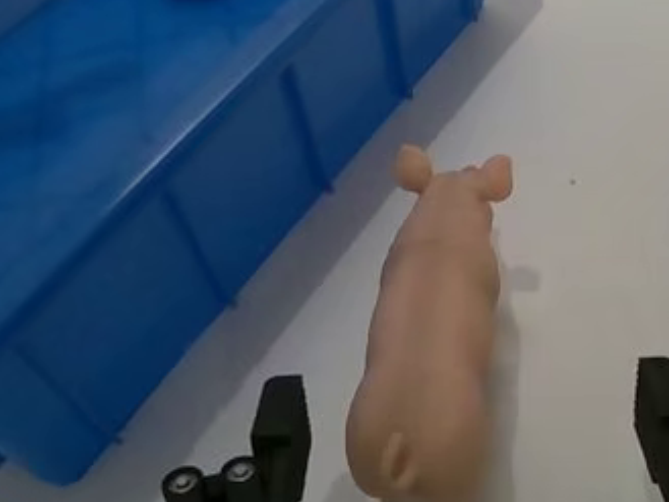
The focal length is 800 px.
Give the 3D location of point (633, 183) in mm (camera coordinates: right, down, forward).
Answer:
(95, -21, 243)

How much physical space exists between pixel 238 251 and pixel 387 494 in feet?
0.306

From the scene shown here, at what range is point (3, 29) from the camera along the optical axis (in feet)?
1.070

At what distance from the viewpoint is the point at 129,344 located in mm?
208

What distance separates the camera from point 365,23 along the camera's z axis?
0.767 feet

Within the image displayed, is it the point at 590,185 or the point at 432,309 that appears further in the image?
the point at 590,185

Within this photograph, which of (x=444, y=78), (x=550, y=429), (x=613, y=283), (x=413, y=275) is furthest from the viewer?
(x=444, y=78)

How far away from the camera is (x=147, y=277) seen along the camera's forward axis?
0.202 metres

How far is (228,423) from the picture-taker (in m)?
0.219

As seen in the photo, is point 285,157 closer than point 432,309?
No

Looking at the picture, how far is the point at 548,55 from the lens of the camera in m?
0.281

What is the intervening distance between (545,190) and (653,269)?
0.043 m

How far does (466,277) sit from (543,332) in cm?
5.3

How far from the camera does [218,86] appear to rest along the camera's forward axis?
0.633 ft

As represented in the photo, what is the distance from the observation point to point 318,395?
21.9 cm

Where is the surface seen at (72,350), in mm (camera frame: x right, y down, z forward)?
(-58, 22, 191)

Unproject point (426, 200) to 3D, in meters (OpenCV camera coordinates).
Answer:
(0.023, -0.013, 0.196)

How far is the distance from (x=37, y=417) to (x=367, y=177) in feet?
0.391

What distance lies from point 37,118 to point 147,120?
4.1cm

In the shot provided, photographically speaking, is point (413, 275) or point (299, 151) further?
point (299, 151)

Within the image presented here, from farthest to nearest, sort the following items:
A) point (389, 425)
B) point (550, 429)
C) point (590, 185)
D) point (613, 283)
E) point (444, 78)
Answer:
point (444, 78) → point (590, 185) → point (613, 283) → point (550, 429) → point (389, 425)

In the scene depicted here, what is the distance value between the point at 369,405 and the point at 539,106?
0.147m

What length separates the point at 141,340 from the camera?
0.212 metres
